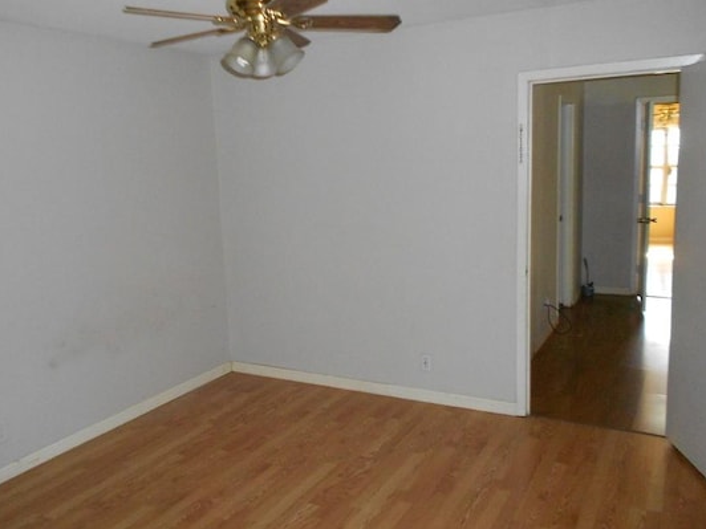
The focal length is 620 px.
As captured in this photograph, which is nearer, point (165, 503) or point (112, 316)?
point (165, 503)

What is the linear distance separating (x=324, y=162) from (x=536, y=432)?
2.19 meters

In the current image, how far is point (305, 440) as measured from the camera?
365cm

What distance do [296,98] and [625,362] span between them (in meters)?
3.18

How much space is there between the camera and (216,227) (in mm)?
4668

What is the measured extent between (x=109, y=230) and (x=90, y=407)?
1097mm

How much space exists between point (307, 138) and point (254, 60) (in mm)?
2314

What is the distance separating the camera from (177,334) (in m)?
4.35

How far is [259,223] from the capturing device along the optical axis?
4.57 meters

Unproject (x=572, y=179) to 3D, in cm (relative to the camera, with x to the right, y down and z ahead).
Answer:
(227, -88, 647)

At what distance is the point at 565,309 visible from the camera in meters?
6.49

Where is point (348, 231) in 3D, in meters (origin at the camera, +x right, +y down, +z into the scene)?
(-0.03, -0.23, 4.24)

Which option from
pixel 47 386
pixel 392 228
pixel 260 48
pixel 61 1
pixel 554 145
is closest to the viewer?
pixel 260 48

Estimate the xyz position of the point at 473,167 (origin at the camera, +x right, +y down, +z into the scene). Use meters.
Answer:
(0.73, -0.59, 3.77)

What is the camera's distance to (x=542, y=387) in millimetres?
4370

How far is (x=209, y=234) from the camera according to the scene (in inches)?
181

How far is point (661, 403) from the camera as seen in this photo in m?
4.00

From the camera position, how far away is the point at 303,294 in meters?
4.51

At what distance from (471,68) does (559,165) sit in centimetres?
278

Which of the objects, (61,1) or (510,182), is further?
(510,182)

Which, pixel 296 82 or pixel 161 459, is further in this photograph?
pixel 296 82

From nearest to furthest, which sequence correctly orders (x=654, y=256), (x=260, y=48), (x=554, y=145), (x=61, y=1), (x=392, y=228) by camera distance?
1. (x=260, y=48)
2. (x=61, y=1)
3. (x=392, y=228)
4. (x=554, y=145)
5. (x=654, y=256)

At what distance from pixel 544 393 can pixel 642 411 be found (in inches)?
24.1
